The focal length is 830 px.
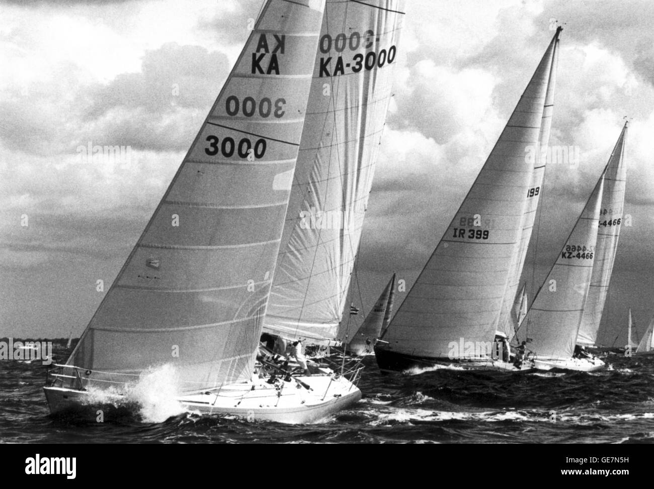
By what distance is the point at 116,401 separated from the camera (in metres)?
18.8

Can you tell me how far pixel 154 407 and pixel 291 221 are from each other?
829 cm

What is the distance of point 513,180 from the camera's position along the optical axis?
118 ft

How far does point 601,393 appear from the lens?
33000 mm

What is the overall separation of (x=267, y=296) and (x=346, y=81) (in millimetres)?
8134

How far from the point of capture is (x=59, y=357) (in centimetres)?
6150

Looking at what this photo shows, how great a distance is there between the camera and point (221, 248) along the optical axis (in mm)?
19766

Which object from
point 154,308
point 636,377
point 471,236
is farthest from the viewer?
point 636,377

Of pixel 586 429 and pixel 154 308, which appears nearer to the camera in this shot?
pixel 154 308

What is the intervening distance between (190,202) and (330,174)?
7482 millimetres

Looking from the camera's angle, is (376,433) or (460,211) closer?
(376,433)

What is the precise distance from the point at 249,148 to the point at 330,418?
745 centimetres

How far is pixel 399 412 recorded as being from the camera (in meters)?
24.2

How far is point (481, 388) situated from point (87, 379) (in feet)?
58.6

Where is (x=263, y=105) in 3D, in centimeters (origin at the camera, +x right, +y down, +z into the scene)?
(-152, -332, 1991)

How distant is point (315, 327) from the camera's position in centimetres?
2627

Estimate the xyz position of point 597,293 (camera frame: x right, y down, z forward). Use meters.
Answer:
(17.36, 3.16, 53.50)

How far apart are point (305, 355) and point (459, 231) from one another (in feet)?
37.1

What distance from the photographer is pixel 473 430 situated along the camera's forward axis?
21703 millimetres

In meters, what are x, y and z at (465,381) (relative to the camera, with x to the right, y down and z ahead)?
(5.68, 5.61, 34.16)

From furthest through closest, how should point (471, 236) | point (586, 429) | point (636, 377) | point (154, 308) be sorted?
point (636, 377)
point (471, 236)
point (586, 429)
point (154, 308)

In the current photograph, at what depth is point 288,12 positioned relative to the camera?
66.3 ft
